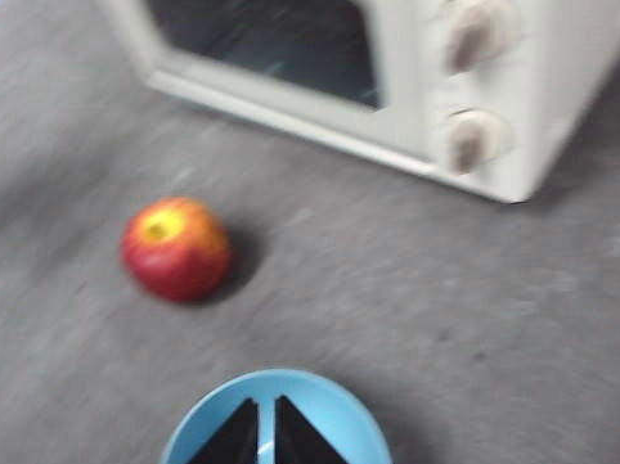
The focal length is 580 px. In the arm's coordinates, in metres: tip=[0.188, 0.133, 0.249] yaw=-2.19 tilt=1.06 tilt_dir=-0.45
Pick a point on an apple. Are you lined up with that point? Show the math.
Apple: at (178, 247)
Spot straight below the gripper: below the picture
Gap right in the picture ~ -0.106 m
Gap up in the picture ~ 0.203 m
Picture right, in the arm's axes = (cos(yaw), sin(yaw)) = (cos(-2.19), sin(-2.19)) = (-0.580, -0.814)
Picture up, in the arm's axes = (-sin(yaw), cos(yaw)) = (0.814, -0.580)
Move = gap right * picture right + gap up * picture up = -0.106 * (-0.580, -0.814) + 0.203 * (0.814, -0.580) = (0.227, -0.031) m
Target = tip + move = (0.188, 0.133) + (0.227, -0.031) = (0.415, 0.102) m
Length of the move = sqrt(0.227**2 + (-0.031)**2) = 0.229 m
Lined up (within 0.02 m)? 0.229 >= 0.02, so no
